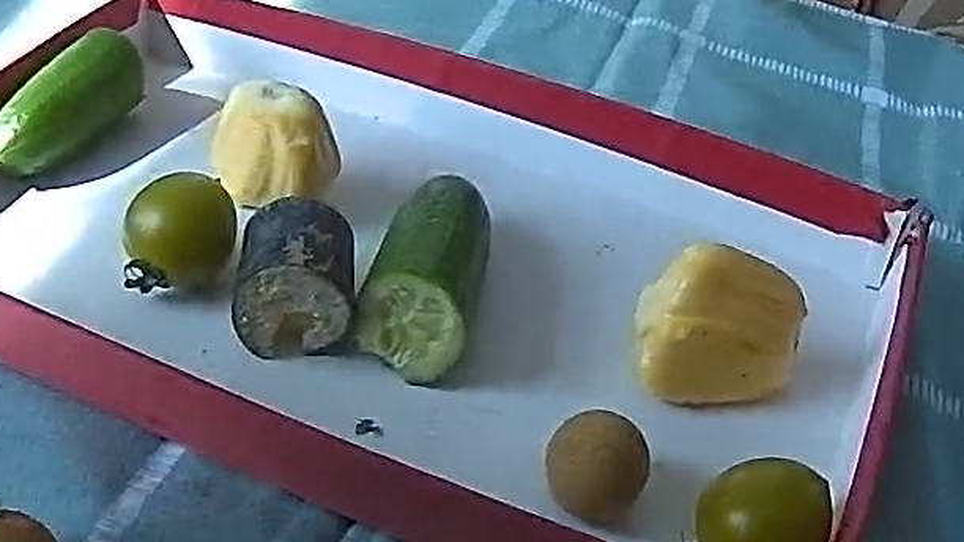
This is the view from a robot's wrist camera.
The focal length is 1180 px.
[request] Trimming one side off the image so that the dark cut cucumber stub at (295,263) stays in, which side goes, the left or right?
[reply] right
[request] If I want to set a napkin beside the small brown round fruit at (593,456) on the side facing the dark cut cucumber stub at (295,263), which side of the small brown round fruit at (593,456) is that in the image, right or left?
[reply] left
